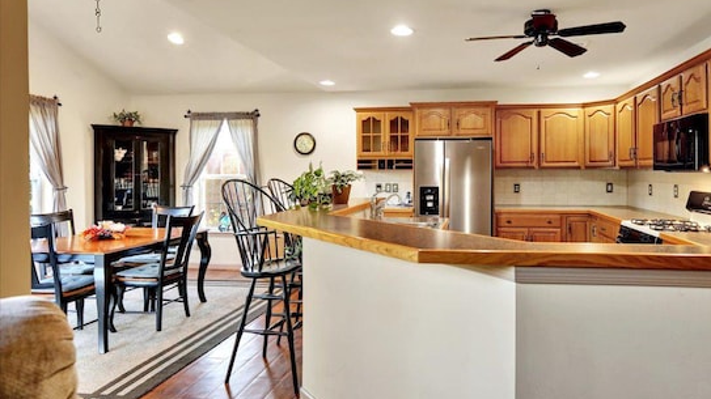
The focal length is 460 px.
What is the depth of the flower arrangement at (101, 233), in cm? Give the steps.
Edges: (81, 233), (124, 233)
True size ≈ 37.7 cm
Apparent size = 124 - 81 = 43 px
Distance from the camera = focal length × true size / apparent size = 460 × 37.7 / 43 = 403.3 cm
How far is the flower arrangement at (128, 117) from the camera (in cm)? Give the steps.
Edges: (112, 117), (141, 120)
True size ≈ 38.9 cm
Apparent size = √((141 - 112)² + (120 - 117)²) = 29 px
Distance from the camera = focal length × true size / apparent size = 460 × 38.9 / 29 = 617.0 cm
